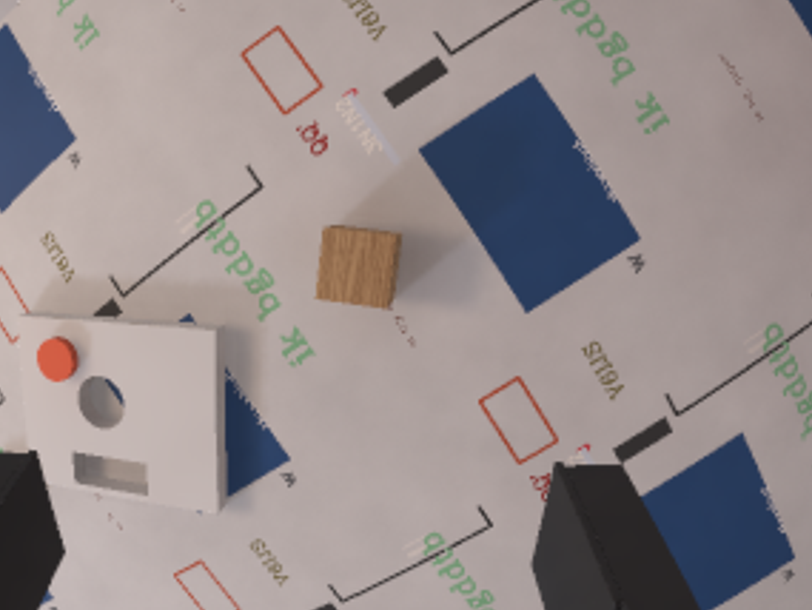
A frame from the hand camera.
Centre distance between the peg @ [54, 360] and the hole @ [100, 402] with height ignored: 0.045 m
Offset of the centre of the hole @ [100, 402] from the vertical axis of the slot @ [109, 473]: 0.055 m
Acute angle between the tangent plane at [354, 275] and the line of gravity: 90 degrees
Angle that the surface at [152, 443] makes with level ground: 0 degrees
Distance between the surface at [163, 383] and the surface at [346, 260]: 0.157 m
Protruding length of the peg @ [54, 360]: 0.008 m
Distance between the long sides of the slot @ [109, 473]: 0.026 m
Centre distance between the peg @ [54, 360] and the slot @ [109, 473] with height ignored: 0.092 m
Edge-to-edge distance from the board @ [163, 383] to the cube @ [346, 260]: 0.076 m
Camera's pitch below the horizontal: 80 degrees
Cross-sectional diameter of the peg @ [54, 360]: 0.031 m
